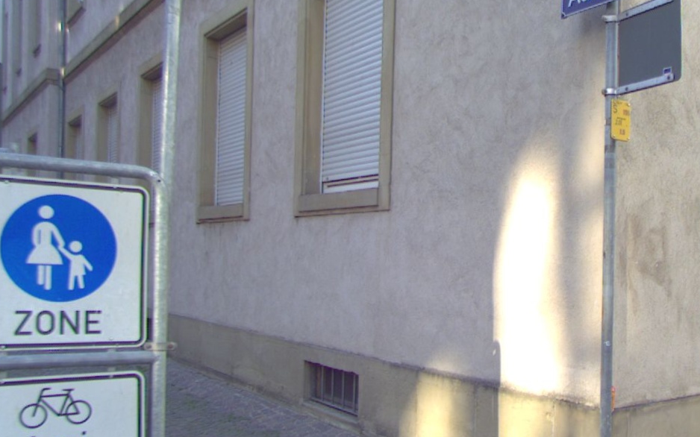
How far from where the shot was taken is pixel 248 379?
8062 millimetres

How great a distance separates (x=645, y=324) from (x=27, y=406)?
19.7ft

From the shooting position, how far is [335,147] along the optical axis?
7076 mm

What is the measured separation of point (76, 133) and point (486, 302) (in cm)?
1403

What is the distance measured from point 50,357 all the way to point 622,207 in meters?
9.37

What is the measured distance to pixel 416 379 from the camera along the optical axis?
5398 mm

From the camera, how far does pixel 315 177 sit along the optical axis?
7.20m

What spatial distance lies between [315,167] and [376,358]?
208cm

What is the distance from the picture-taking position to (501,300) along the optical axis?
4.69 m

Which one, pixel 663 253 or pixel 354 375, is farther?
pixel 354 375

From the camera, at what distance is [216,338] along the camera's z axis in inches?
353

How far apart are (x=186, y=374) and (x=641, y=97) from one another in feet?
22.3

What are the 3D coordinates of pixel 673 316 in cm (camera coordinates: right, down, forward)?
(192, 56, 416)

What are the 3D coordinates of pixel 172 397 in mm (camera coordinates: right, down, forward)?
(-1861, 1831, 8097)

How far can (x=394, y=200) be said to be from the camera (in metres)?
5.80

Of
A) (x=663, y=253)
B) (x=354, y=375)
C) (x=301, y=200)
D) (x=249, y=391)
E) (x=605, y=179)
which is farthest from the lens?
(x=249, y=391)

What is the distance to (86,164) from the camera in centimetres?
1522

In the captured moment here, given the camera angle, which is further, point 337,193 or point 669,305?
point 337,193

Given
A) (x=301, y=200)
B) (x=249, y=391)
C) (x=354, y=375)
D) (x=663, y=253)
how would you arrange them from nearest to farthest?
(x=663, y=253), (x=354, y=375), (x=301, y=200), (x=249, y=391)

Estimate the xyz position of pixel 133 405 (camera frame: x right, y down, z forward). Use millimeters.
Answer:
(-2117, 1798, 7631)

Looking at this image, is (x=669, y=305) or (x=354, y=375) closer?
(x=669, y=305)

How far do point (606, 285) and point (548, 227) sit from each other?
65cm

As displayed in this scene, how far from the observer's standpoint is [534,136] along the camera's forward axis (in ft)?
14.7
